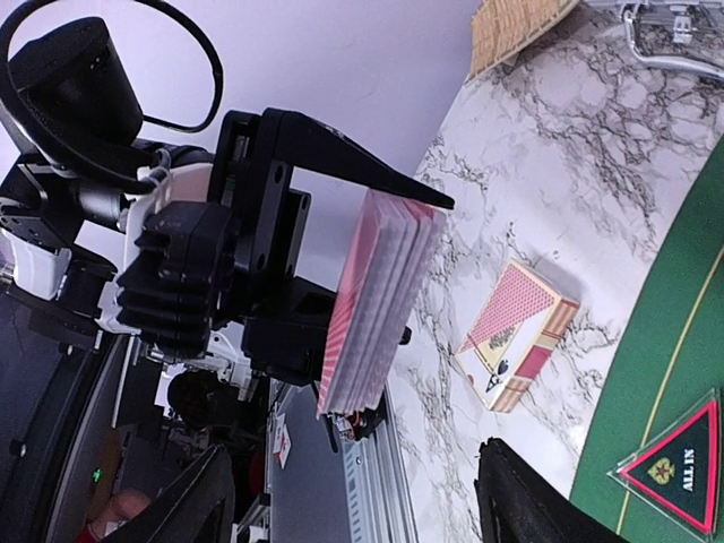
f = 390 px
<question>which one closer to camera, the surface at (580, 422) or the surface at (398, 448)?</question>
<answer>surface at (580, 422)</answer>
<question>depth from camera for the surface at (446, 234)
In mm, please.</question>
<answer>407</answer>
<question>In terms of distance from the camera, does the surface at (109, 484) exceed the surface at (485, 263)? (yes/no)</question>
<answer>yes</answer>
